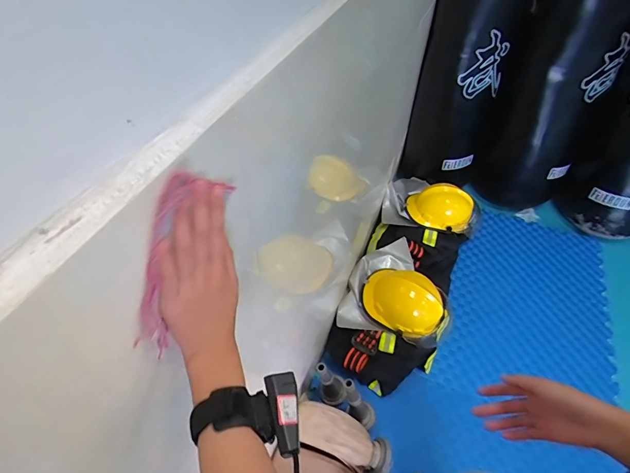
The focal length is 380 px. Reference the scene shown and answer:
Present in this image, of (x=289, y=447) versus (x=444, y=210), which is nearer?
(x=289, y=447)

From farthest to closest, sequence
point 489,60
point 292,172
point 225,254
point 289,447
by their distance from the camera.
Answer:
point 292,172 → point 489,60 → point 225,254 → point 289,447

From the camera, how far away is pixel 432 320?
1329mm

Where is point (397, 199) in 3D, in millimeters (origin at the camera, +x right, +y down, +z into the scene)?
(395, -177, 1822)

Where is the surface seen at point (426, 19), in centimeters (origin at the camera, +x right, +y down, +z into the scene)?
(44.7, -86.7, 151.2)

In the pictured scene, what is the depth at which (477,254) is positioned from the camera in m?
1.74

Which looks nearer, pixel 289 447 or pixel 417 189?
pixel 289 447

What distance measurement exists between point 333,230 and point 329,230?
0.073ft

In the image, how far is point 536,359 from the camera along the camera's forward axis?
4.607 ft

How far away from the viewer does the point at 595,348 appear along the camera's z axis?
57.79 inches

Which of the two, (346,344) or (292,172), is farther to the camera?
(292,172)

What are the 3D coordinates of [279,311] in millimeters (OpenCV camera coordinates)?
(-132, 276, 1393)

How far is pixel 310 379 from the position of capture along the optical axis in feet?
4.40

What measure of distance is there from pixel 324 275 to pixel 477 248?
78.9 centimetres

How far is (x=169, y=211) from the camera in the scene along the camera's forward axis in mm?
307

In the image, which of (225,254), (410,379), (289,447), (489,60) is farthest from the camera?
(489,60)

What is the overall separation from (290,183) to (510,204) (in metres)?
1.15

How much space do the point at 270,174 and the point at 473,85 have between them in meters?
1.00

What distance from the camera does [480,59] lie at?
151.8 centimetres

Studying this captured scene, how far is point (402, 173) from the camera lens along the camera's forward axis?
2.15m

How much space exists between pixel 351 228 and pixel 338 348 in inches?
21.41

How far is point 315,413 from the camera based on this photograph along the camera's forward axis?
1.11m

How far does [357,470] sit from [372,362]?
358 millimetres
